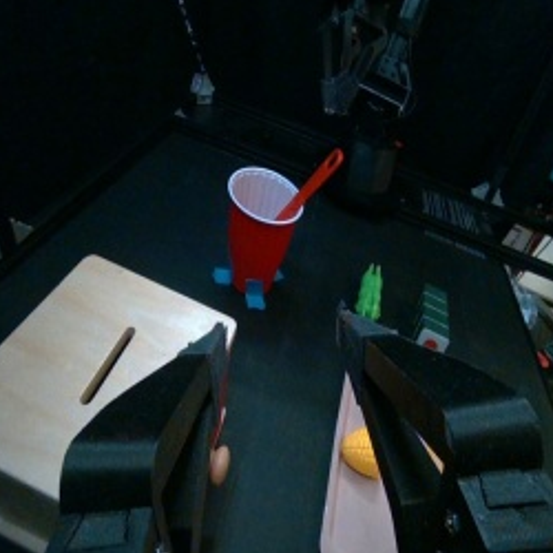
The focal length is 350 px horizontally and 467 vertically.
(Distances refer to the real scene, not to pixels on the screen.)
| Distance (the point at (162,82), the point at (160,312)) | 0.560 metres |
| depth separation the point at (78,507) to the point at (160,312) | 0.212 metres |
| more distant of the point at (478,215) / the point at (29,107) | The point at (478,215) |
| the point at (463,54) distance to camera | 0.772 metres |
